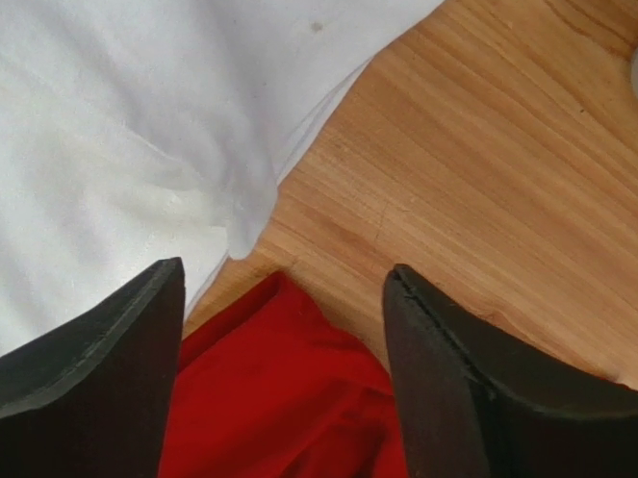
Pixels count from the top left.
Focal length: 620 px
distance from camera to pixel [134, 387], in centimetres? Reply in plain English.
From the lens, pixel [134, 387] is about 10.4 centimetres away.
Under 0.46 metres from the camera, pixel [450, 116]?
Yes.
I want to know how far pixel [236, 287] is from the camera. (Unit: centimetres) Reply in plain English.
The z-distance from the camera to pixel [236, 287] is 23.8 centimetres.
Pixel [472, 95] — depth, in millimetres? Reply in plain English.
Pixel [472, 95] has a depth from the camera of 235 millimetres.
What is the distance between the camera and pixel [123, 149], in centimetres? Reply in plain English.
Relative to the camera, pixel [123, 149] sits at a depth of 19.6 centimetres.
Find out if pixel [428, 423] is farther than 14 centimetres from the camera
No.
